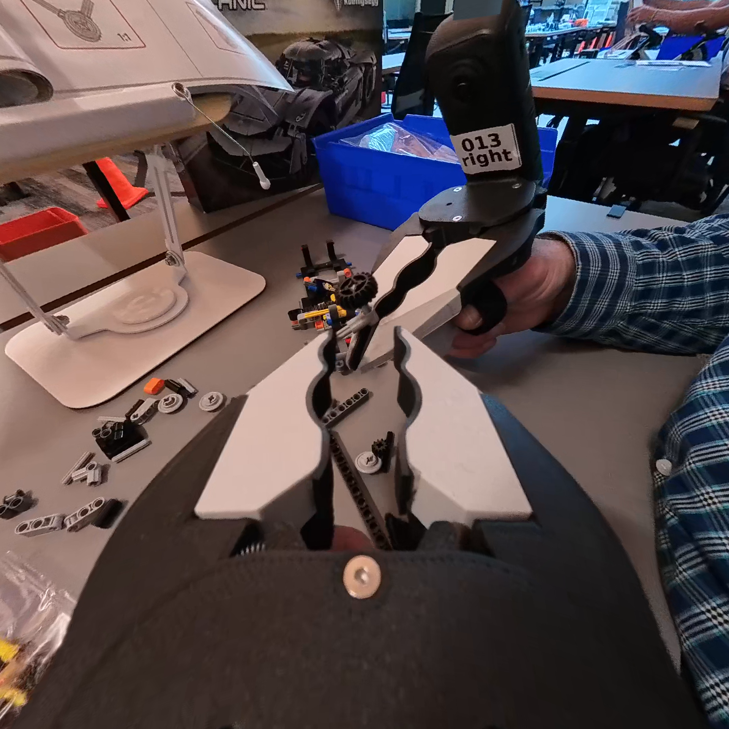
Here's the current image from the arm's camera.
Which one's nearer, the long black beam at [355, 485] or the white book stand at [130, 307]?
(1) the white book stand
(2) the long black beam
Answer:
(2) the long black beam
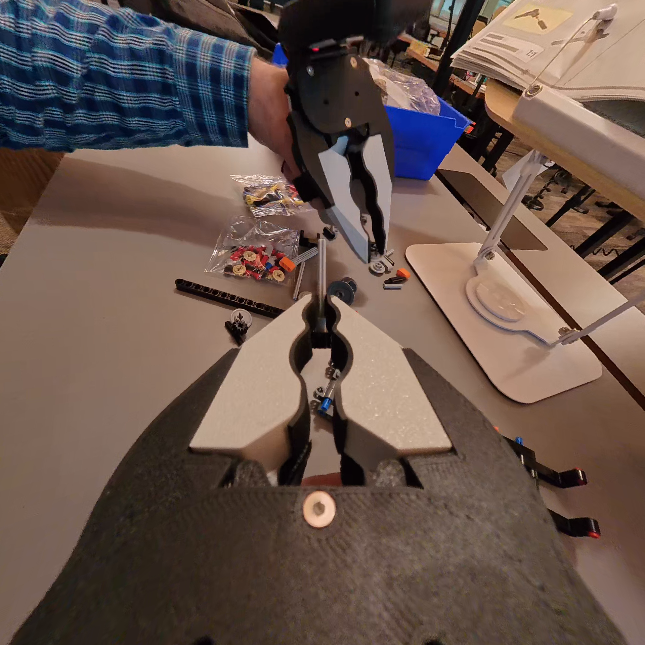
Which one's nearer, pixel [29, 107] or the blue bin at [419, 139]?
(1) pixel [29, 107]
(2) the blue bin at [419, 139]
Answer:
(1) pixel [29, 107]
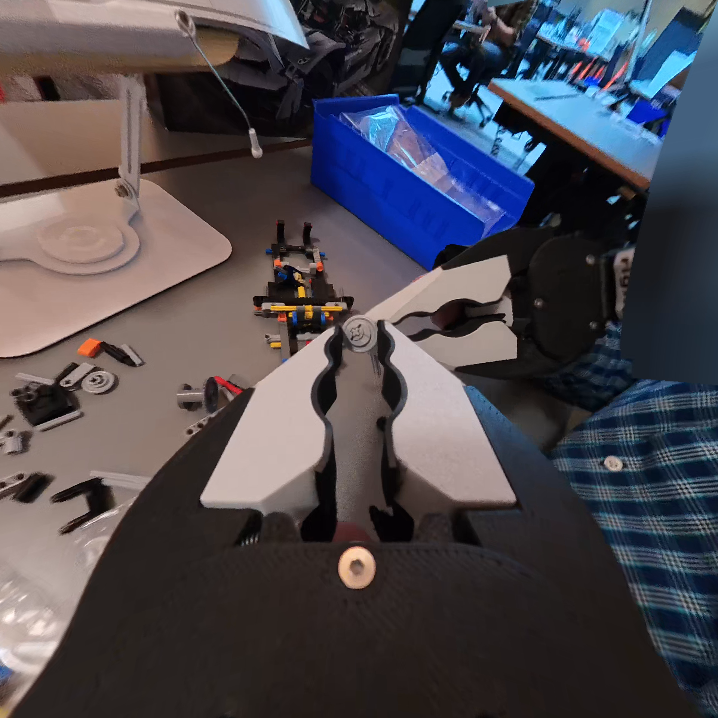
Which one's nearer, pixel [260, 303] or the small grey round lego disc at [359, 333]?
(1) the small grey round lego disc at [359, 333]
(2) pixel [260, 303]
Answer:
(1) the small grey round lego disc at [359, 333]
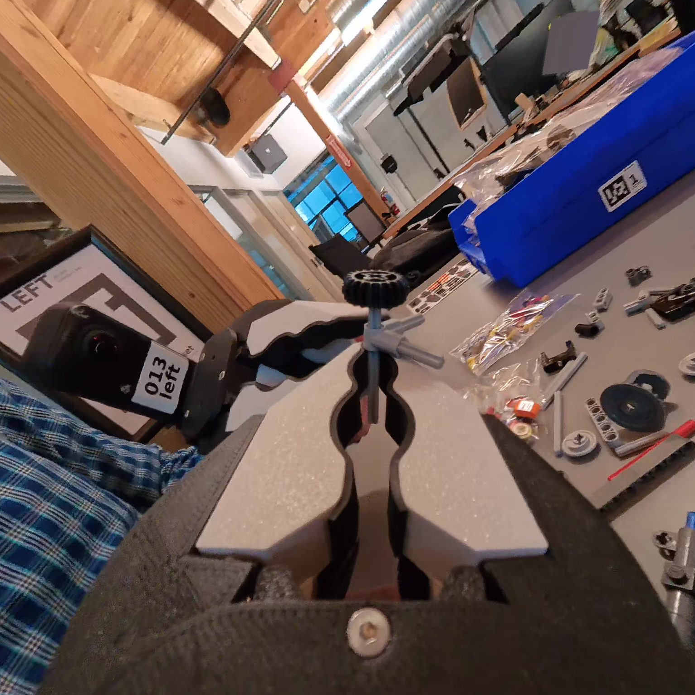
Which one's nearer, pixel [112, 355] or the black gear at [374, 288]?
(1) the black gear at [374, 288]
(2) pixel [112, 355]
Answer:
(1) the black gear at [374, 288]
